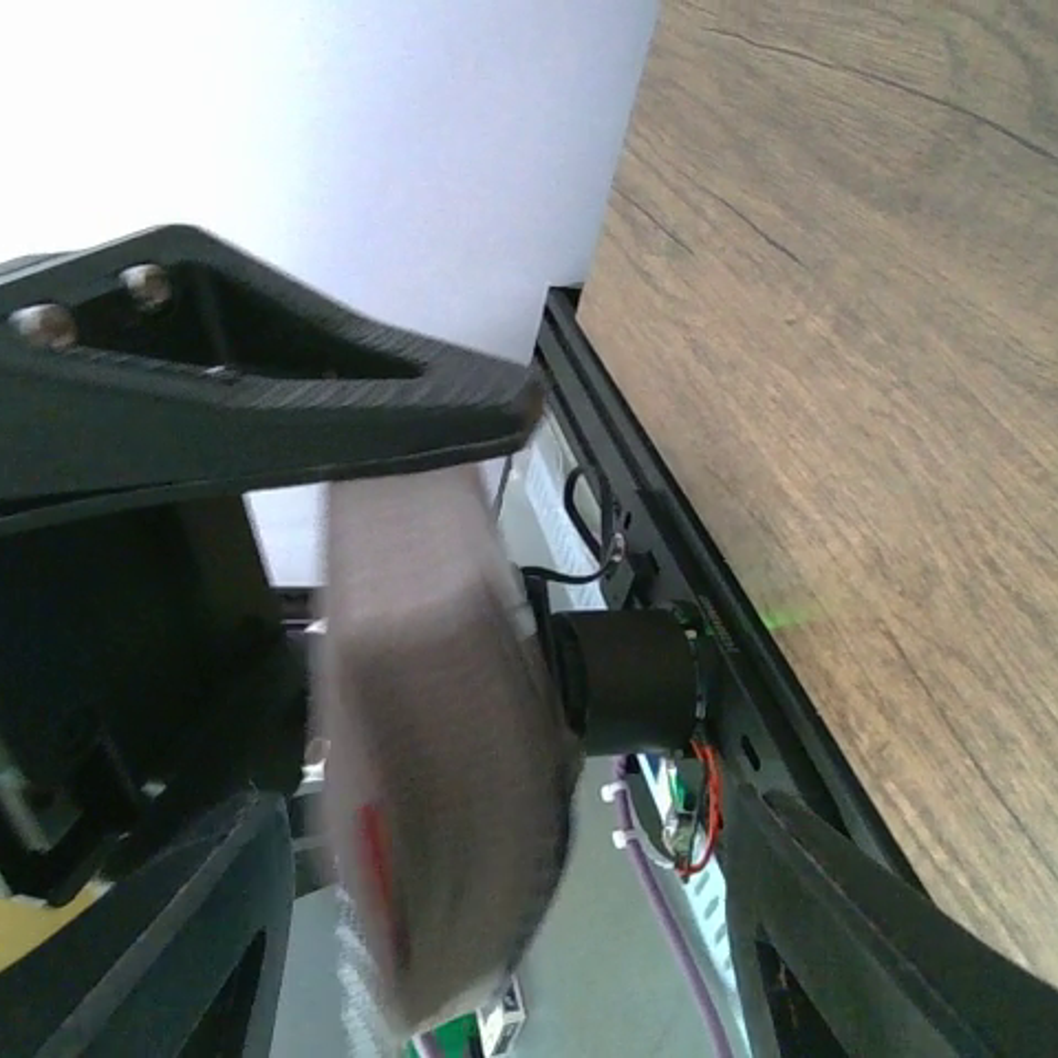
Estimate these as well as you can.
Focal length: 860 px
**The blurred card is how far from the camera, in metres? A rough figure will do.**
roughly 0.08 meters

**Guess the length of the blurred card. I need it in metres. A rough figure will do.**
roughly 0.06 meters

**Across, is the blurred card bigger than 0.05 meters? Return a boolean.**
false

